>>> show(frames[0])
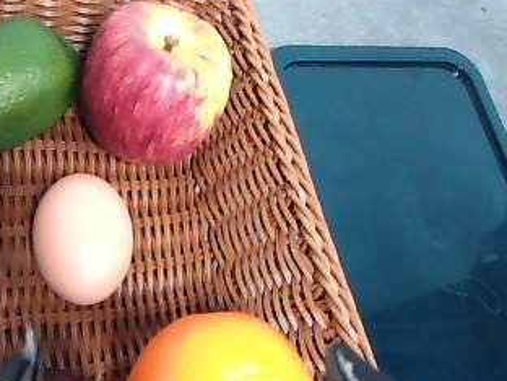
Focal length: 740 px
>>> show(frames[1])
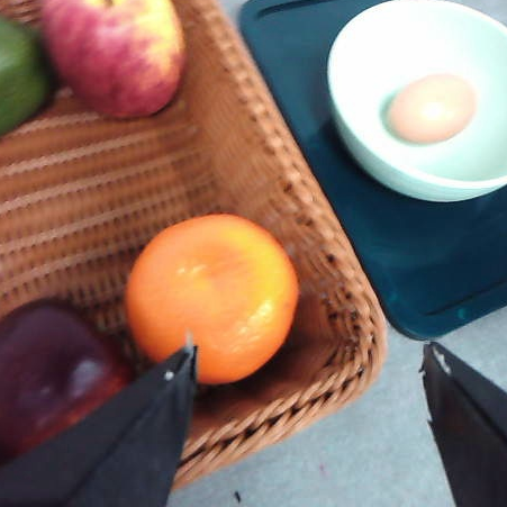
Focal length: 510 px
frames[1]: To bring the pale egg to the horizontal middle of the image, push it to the left.
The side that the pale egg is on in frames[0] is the left.
